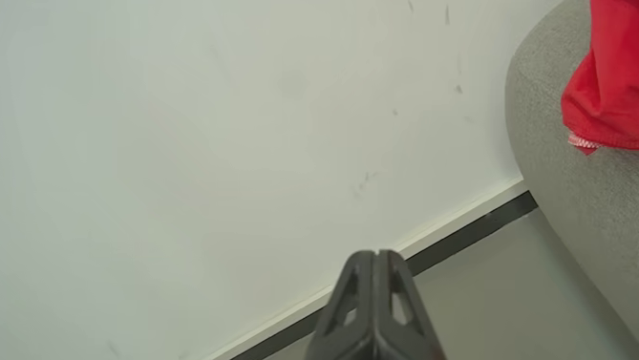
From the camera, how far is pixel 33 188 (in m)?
0.71

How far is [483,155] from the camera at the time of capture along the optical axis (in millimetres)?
667

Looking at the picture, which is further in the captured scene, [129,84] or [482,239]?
[482,239]

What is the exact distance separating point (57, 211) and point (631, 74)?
748 millimetres

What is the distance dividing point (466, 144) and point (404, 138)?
92 millimetres

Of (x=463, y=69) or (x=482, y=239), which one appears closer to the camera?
(x=463, y=69)

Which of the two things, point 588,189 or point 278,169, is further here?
point 278,169

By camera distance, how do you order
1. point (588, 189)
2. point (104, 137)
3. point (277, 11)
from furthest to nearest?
1. point (104, 137)
2. point (277, 11)
3. point (588, 189)

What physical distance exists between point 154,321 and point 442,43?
2.144 feet

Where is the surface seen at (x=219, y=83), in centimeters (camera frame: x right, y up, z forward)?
(-12.4, 12.2, 63.7)

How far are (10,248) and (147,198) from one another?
0.789 ft

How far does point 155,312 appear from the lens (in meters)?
0.82

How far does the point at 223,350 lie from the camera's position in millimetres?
851

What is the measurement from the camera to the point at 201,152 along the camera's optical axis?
0.68 m

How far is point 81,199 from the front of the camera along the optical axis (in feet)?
2.36

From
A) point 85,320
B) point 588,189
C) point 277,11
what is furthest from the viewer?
point 85,320

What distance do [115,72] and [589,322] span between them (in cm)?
67.2

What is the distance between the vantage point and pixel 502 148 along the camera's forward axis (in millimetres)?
657

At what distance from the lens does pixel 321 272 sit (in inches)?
30.39

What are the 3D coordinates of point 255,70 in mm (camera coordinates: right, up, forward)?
(-78, 138, 627)

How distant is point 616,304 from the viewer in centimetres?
33.7

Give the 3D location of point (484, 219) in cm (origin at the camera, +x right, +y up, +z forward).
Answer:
(26.4, -5.8, 70.9)

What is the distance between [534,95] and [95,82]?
1.736 feet
